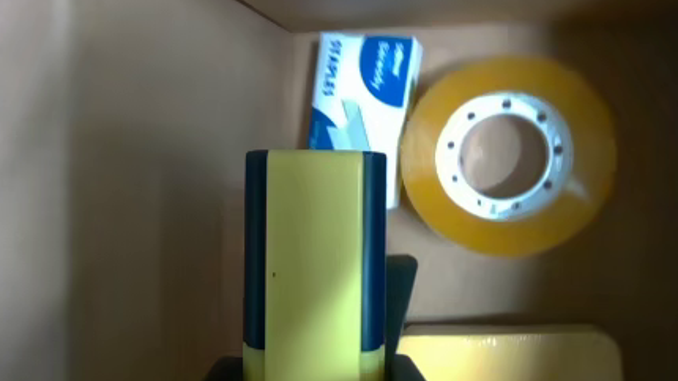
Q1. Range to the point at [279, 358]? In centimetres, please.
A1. Depth: 7.5 centimetres.

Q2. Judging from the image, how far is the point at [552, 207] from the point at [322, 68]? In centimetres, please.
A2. About 8.2 centimetres apart.

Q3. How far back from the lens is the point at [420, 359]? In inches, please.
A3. I'd say 6.1 inches.

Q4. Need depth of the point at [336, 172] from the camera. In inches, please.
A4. Approximately 3.0 inches.

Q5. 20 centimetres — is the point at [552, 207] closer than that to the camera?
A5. yes

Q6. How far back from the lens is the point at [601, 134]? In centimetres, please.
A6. The camera is 14.5 centimetres from the point at [601, 134].

